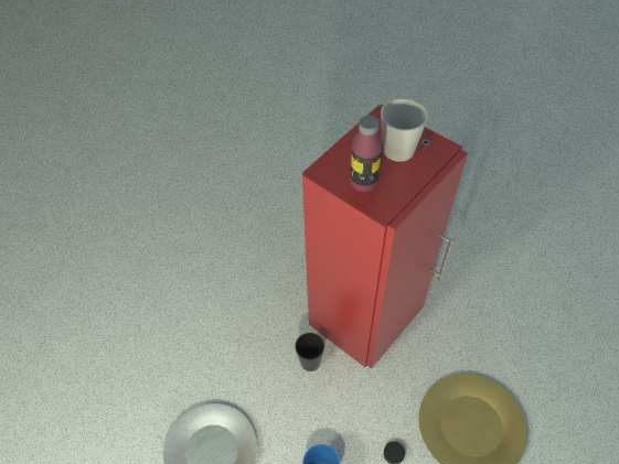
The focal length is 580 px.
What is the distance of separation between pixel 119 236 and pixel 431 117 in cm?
104.4

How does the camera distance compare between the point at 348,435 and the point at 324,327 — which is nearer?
the point at 348,435

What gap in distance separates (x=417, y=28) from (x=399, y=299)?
132.4cm

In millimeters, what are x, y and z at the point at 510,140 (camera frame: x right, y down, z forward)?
(627, -286, 1839)

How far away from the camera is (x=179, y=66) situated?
2.087 metres

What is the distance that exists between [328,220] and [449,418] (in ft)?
1.940

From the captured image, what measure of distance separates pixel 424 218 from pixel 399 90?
3.436ft

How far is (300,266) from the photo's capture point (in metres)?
1.581

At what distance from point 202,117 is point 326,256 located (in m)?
0.964

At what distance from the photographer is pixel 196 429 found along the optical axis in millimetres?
1323

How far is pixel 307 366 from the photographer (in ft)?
4.493

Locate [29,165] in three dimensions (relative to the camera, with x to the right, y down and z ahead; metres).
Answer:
(-0.878, -0.207, 1.820)

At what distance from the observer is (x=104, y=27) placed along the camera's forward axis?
2.237m

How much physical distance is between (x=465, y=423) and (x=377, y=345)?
0.265 m

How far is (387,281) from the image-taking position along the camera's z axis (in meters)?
1.083

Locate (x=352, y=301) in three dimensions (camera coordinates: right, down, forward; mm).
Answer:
(89, 144, 1212)

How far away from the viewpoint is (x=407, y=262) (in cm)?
112.5

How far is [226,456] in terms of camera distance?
4.222ft

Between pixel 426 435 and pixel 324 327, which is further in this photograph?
pixel 324 327

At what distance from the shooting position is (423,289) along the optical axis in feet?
4.512
